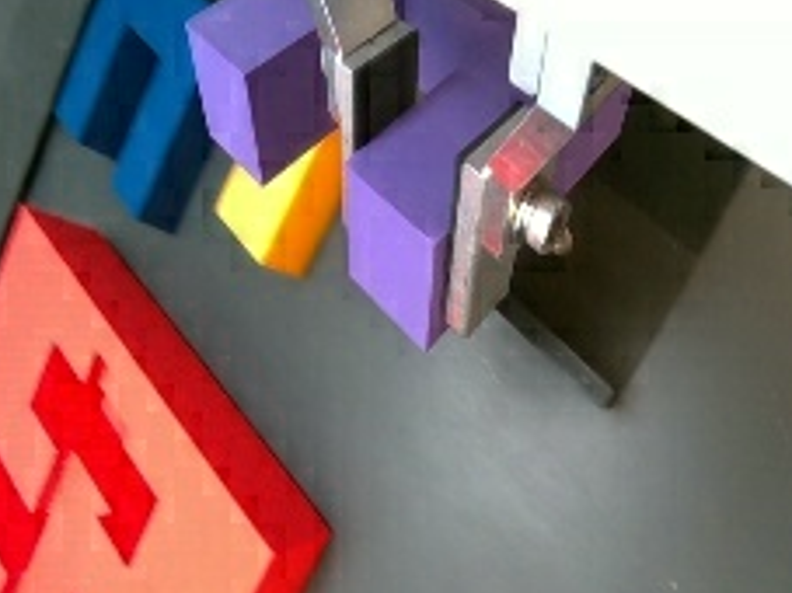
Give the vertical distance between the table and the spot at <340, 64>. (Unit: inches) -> around 5.5 inches
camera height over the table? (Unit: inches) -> around 10.0 inches
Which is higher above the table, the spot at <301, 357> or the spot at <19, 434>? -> the spot at <19, 434>
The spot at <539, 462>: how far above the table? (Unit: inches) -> around 0.0 inches
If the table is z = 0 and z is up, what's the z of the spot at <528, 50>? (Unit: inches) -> around 6.0 inches
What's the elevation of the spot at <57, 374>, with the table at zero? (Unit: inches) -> around 1.6 inches
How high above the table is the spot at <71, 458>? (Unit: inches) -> around 1.7 inches
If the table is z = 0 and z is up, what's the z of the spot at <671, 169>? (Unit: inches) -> around 0.9 inches
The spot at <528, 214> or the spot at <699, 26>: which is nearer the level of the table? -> the spot at <528, 214>
